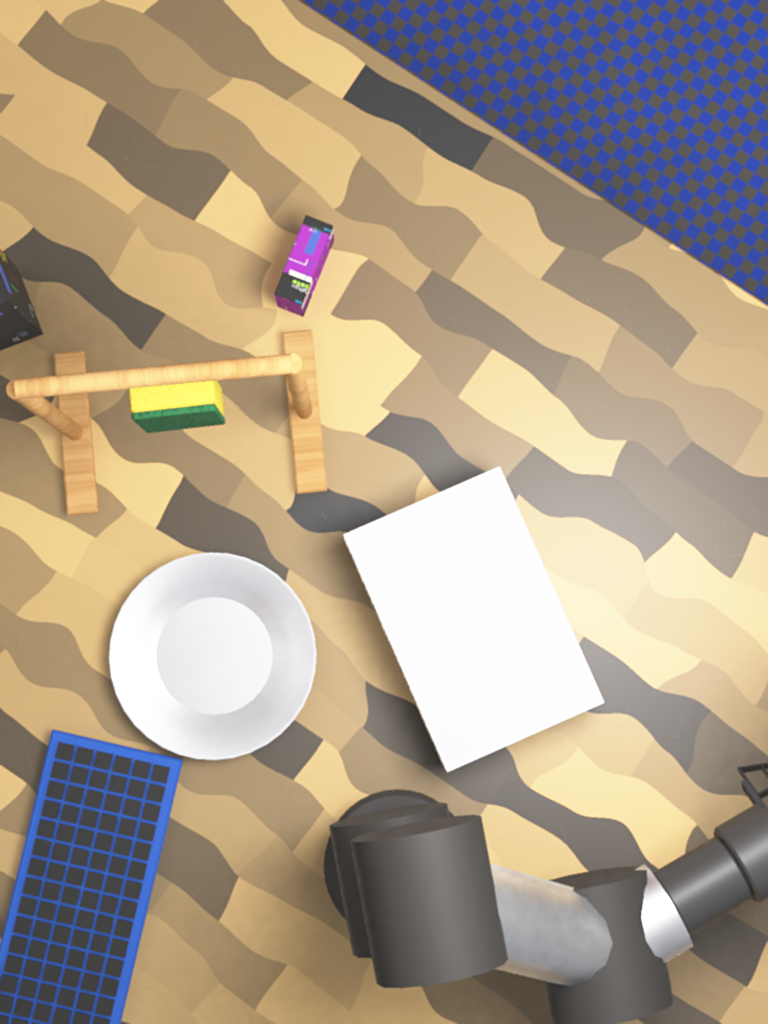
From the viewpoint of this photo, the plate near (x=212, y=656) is 1.96m away.
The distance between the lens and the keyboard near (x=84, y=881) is 1.93m.
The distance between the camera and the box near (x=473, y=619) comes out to 1.88m.
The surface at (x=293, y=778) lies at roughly 1.95m from the camera.
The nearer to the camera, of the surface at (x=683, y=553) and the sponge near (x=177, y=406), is the sponge near (x=177, y=406).
